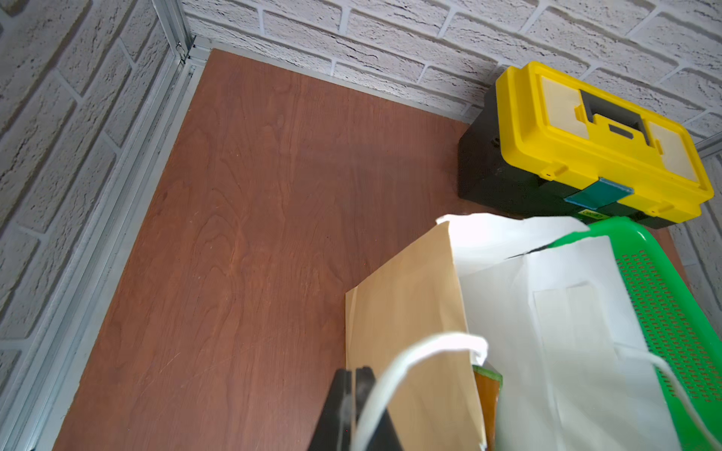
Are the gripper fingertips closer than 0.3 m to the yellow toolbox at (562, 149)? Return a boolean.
false
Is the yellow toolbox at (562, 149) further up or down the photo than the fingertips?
up
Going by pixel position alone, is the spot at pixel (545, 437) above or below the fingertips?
below
